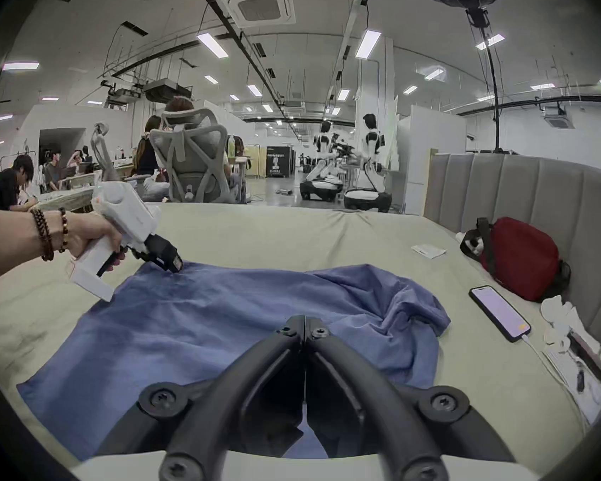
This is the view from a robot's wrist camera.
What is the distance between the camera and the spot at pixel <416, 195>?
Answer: 2.68 m.
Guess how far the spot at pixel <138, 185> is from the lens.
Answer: 1.28 m.
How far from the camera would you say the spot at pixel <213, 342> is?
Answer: 0.21 m.
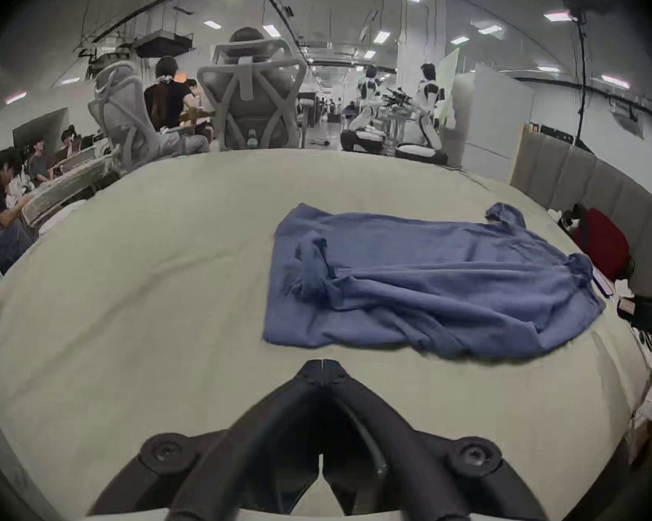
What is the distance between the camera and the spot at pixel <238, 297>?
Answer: 0.22 m.
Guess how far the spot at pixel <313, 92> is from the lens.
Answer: 5.38 m.
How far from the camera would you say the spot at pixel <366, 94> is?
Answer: 2.83 m.
